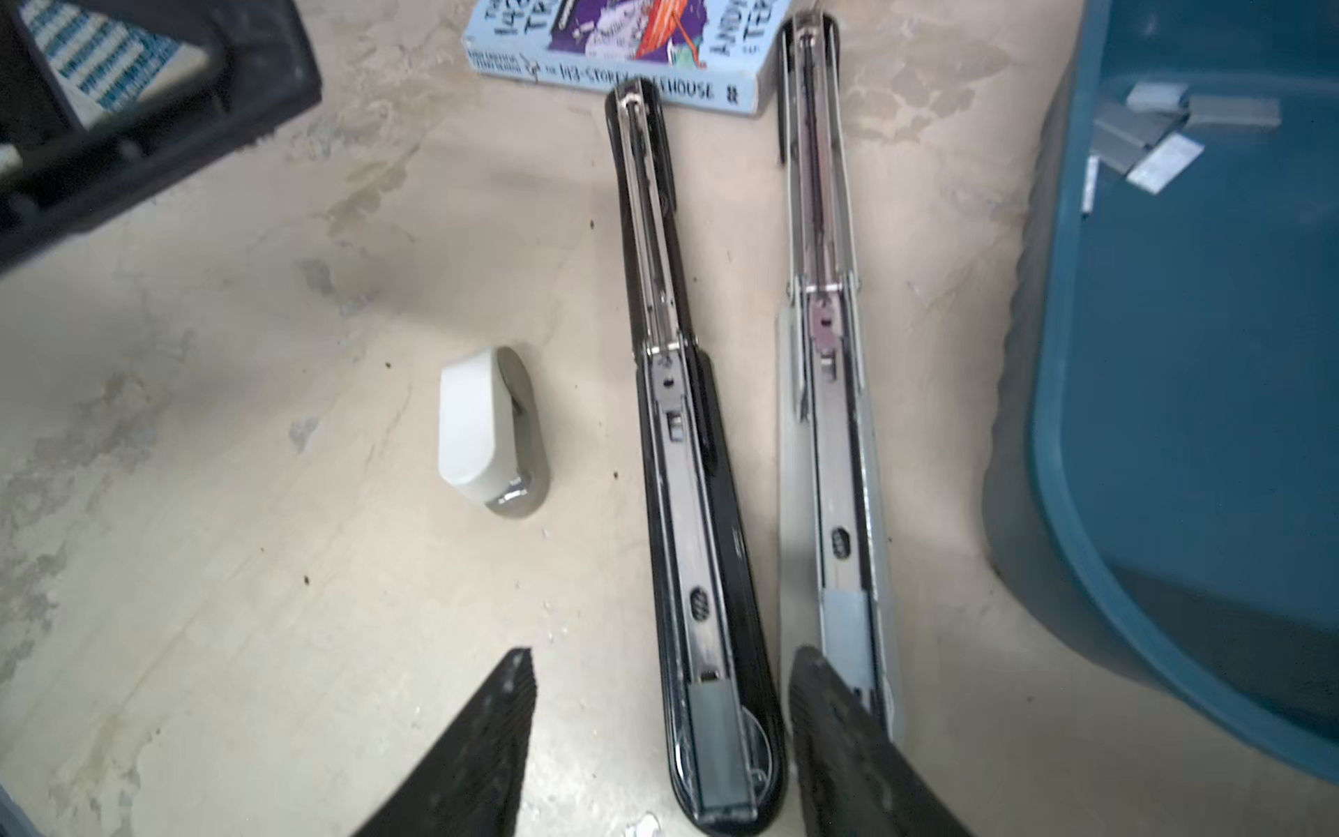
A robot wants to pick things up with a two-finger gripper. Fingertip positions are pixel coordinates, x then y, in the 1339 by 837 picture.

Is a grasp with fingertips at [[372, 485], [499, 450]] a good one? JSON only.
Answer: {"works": false, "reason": "finger_hits_object"}

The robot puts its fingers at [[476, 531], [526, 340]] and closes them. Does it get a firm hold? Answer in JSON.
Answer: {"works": true}

